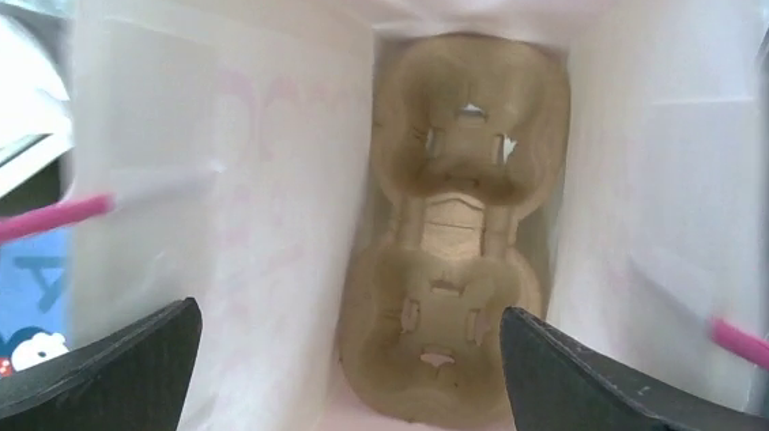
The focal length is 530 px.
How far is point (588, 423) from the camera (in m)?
0.089
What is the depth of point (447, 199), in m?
0.295
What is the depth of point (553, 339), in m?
0.113
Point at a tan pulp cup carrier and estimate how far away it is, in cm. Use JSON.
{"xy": [470, 133], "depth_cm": 33.1}
